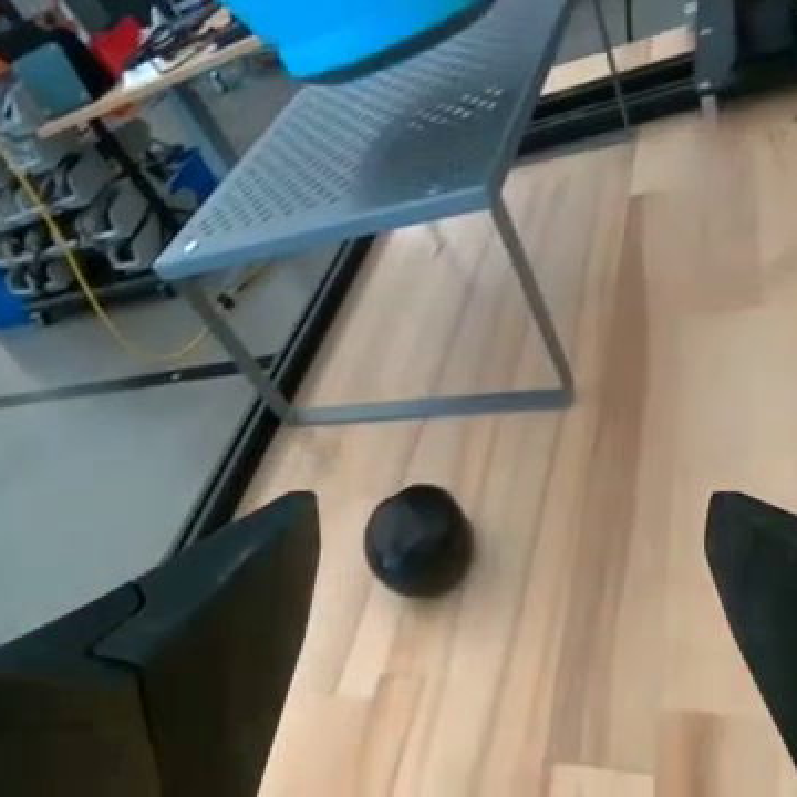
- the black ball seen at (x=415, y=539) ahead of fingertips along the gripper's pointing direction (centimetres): 21.5
